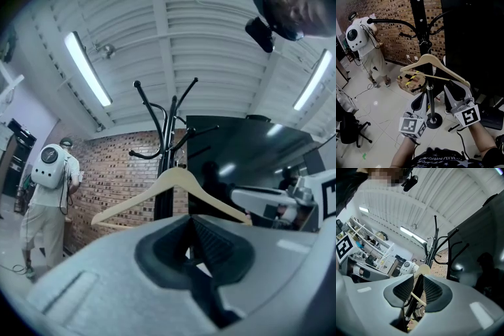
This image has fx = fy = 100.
Hey, which is nearer the camera, point column 269, row 177 or point column 137, row 230?
Point column 137, row 230.

Farther one, point column 265, row 119 or point column 124, row 109?
Point column 124, row 109.

depth from camera for point column 152, row 226
Roughly 3 inches.

i need the depth for point column 259, row 195
Roughly 4 inches.

Next, the distance between point column 262, row 214 and point column 137, row 230.
Roughly 6 inches.

Along the viewing direction, how far away is point column 262, row 214?
Roughly 4 inches.

What distance separates point column 265, row 119 from point column 124, row 109?
Roughly 82 inches.

Point column 269, row 177 from point column 259, row 195, distance?
Roughly 14 inches.

